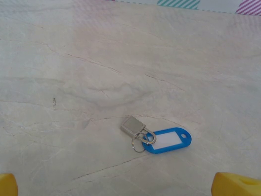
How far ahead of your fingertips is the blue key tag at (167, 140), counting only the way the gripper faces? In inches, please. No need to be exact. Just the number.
3

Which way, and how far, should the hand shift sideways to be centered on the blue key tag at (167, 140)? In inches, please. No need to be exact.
right: 2

